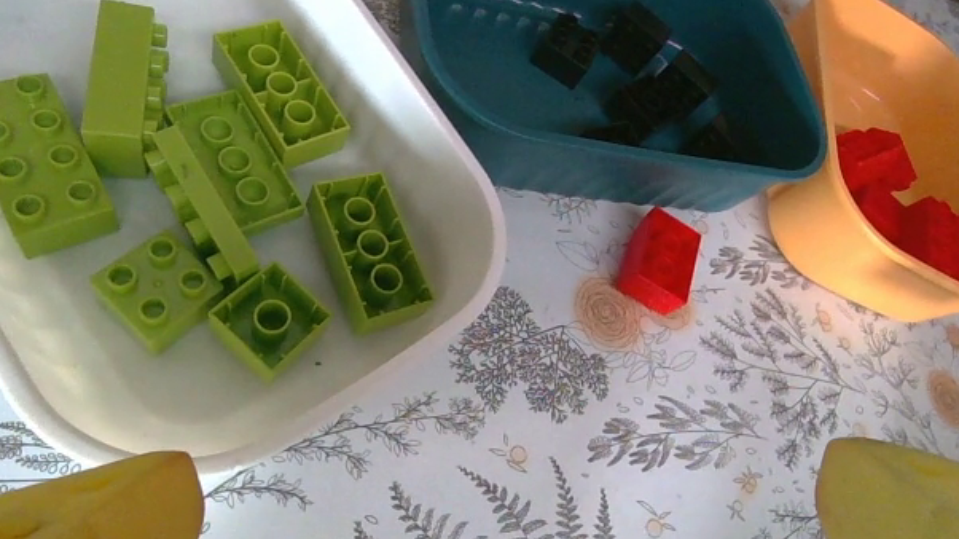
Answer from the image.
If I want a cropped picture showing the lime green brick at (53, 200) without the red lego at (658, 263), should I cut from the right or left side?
Right
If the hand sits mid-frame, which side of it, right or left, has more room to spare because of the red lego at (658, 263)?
Left
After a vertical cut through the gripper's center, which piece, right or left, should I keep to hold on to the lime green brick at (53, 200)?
Left
